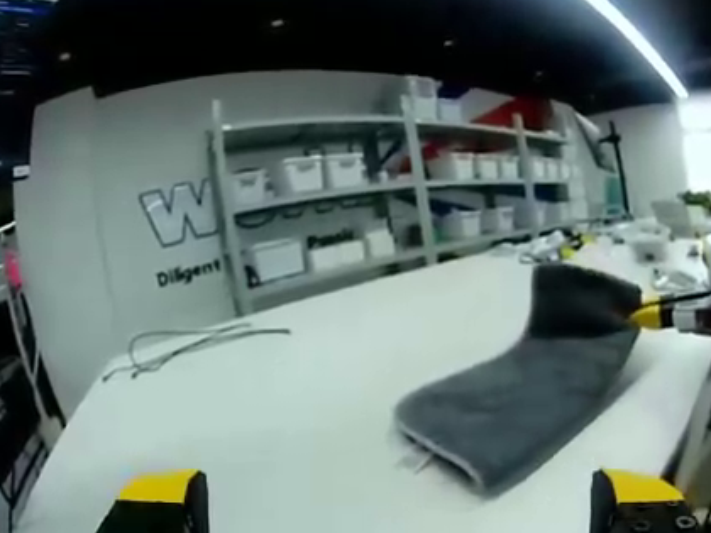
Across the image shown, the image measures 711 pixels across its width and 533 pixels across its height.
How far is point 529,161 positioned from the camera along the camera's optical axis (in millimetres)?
3548

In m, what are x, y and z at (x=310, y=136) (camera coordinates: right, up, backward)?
(-0.389, 1.090, -2.858)

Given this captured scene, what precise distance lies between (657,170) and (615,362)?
20.027 ft

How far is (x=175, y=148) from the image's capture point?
2.56 m

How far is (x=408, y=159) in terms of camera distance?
3.52m

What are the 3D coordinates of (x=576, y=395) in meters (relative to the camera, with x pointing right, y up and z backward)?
(0.225, -0.126, -0.300)

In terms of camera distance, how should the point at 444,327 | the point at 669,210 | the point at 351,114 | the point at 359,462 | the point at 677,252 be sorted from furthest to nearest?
1. the point at 351,114
2. the point at 669,210
3. the point at 677,252
4. the point at 444,327
5. the point at 359,462

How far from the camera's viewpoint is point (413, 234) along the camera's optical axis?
3.58 meters

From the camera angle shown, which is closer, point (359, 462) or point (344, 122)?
point (359, 462)

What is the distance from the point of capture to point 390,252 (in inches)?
116.11

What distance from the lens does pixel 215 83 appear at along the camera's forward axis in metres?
2.69

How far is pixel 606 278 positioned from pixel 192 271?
276.3cm

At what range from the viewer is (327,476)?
0.974 feet

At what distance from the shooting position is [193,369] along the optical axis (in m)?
0.70

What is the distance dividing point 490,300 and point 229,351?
63.4 centimetres

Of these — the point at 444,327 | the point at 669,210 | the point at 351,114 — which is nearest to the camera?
the point at 444,327

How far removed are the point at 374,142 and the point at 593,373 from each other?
3.33m

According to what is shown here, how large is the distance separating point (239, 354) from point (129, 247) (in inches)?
87.94

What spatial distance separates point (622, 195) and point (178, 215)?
3.14m

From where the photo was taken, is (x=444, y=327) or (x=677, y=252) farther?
(x=677, y=252)

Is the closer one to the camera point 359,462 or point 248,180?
point 359,462

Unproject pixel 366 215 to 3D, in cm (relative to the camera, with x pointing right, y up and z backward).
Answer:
(9.7, 47.7, -335.7)

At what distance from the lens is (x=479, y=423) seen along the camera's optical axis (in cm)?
29.5
